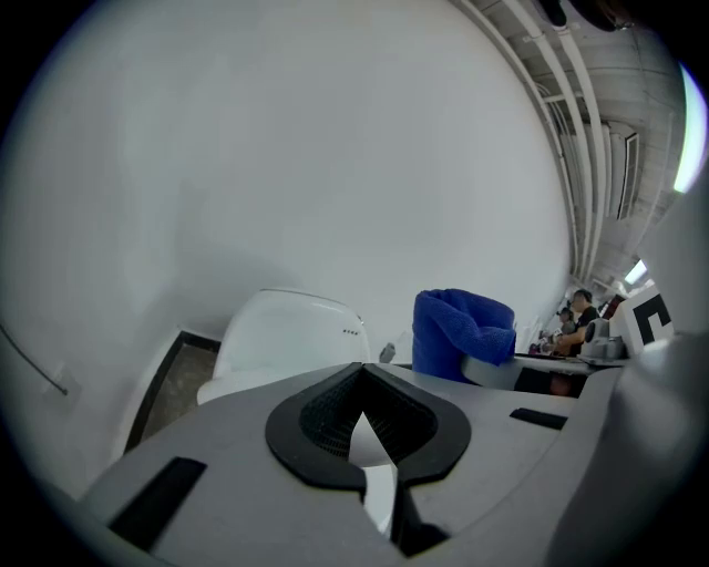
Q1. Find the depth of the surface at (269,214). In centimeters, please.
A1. 53.3 cm

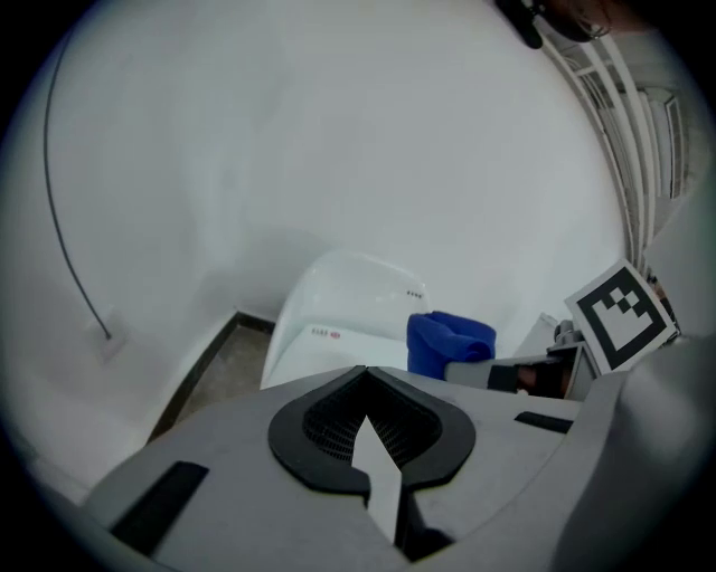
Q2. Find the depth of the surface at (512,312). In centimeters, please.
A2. 97.1 cm

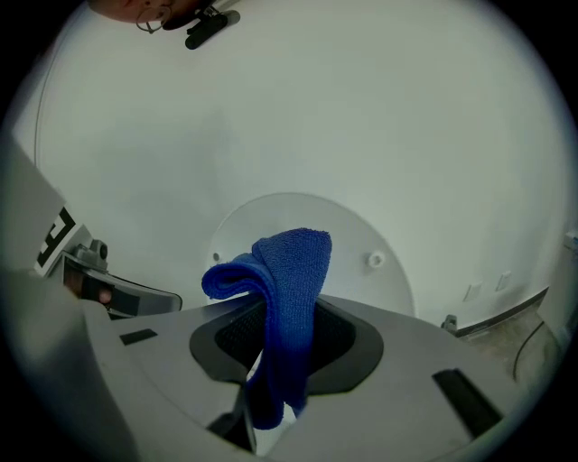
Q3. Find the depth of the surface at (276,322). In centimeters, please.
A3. 8.0 cm

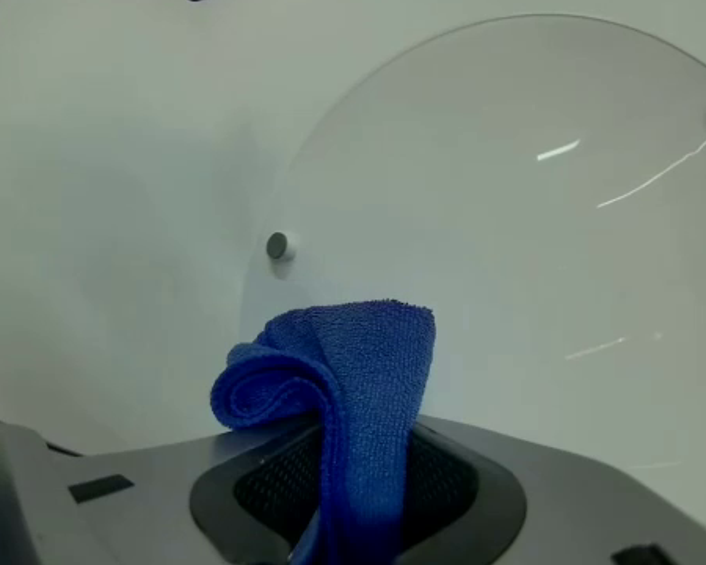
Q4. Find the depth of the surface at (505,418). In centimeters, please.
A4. 10.6 cm

